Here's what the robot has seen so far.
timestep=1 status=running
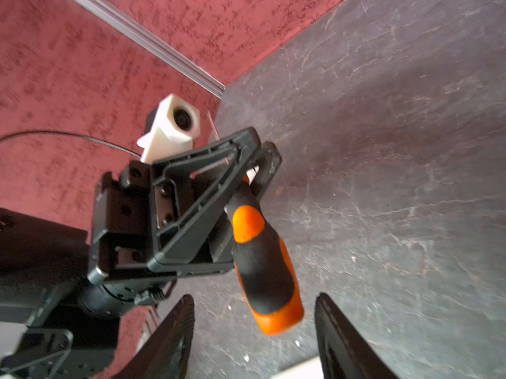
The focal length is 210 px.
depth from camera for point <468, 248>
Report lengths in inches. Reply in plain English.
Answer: Looking through the camera, point <468, 248> is about 7.0 inches away.
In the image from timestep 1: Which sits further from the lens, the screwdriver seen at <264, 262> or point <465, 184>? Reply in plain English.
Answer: Depth comparison of point <465, 184> and the screwdriver seen at <264, 262>: the farther is point <465, 184>.
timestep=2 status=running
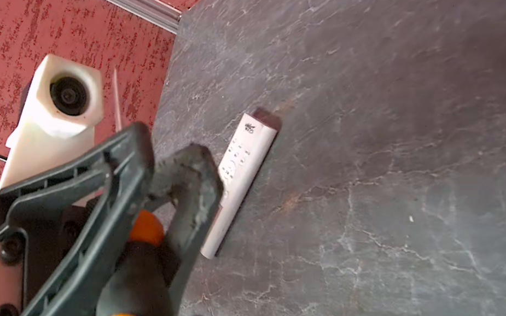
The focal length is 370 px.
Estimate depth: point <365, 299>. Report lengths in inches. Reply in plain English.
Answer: Point <365, 299> lies at roughly 11.8 inches from the camera.
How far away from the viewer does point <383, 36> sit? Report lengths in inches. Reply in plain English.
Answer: Along the camera's viewing axis, point <383, 36> is 13.7 inches out.
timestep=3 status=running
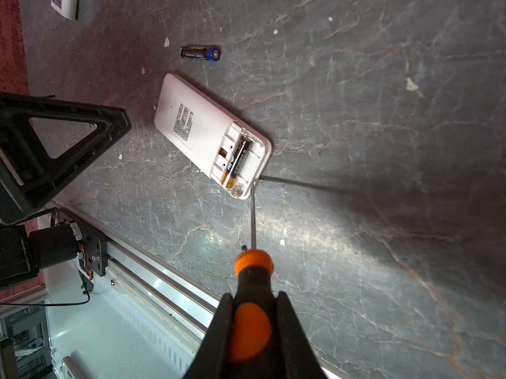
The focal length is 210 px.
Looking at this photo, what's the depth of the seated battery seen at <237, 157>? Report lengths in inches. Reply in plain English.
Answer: Along the camera's viewing axis, the seated battery seen at <237, 157> is 6.8 inches out.
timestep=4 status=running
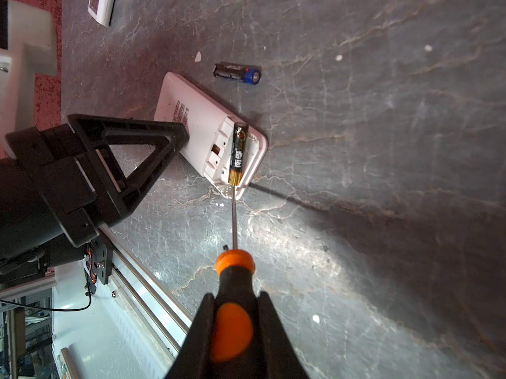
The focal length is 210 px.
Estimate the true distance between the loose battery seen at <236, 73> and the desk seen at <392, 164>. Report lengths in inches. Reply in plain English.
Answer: The distance from the loose battery seen at <236, 73> to the desk seen at <392, 164> is 4.5 inches.
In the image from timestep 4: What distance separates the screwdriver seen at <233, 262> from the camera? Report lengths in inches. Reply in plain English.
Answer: The camera sees the screwdriver seen at <233, 262> at a depth of 3.8 inches.
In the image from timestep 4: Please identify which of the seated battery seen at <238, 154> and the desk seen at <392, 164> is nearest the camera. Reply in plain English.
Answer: Between the seated battery seen at <238, 154> and the desk seen at <392, 164>, the one more in the foreground is the desk.
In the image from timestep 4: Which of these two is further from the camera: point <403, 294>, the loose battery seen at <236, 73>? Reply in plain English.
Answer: Between point <403, 294> and the loose battery seen at <236, 73>, the more distant from the lens is the loose battery seen at <236, 73>.
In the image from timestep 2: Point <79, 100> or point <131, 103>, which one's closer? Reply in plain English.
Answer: The nearer to the camera, of point <131, 103> and point <79, 100>, is point <79, 100>.
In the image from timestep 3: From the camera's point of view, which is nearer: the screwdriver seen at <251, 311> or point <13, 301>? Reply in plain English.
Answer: For the screwdriver seen at <251, 311> versus point <13, 301>, closer to the camera is the screwdriver seen at <251, 311>.
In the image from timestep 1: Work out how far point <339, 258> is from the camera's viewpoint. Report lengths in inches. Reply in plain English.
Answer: Seen from the camera, point <339, 258> lies at a depth of 10.2 inches.
